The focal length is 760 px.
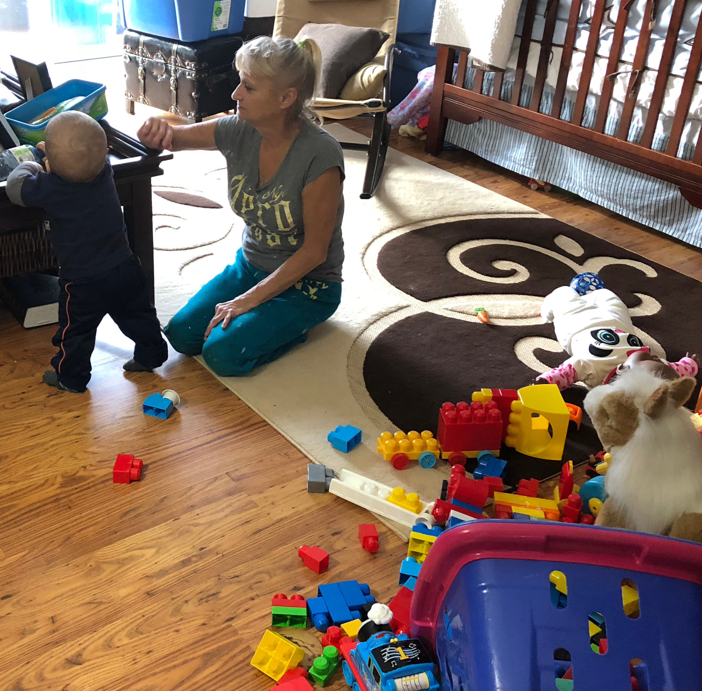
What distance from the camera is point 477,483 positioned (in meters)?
1.49

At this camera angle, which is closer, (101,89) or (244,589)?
(244,589)

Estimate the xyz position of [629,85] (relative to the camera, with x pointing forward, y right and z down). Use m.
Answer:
(2.65, 0.97, -0.91)

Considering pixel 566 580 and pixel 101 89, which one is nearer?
pixel 566 580

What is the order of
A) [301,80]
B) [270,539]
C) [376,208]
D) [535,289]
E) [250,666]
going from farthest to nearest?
1. [376,208]
2. [535,289]
3. [301,80]
4. [270,539]
5. [250,666]

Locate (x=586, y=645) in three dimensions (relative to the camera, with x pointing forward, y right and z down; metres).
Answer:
(0.92, 0.29, 0.36)

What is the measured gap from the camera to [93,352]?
1953 mm

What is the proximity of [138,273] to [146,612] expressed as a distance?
80cm

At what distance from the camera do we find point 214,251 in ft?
8.03

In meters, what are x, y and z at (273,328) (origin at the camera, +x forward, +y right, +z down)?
(1.89, -0.19, -0.04)

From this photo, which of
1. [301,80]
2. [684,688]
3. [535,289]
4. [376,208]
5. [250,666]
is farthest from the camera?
[376,208]

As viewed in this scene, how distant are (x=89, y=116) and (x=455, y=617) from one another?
1274 mm

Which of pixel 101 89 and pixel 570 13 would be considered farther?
pixel 570 13

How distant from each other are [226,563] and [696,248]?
6.96 feet

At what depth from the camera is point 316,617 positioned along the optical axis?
1.28m

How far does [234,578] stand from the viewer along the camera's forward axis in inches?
53.5

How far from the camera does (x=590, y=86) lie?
2801 mm

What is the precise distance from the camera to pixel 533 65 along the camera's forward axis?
2.96 m

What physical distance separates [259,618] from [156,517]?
0.31m

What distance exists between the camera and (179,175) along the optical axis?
9.82ft

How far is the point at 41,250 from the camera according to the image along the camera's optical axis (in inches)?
72.5

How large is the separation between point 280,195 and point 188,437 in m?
0.62

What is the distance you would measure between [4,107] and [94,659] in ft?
4.61
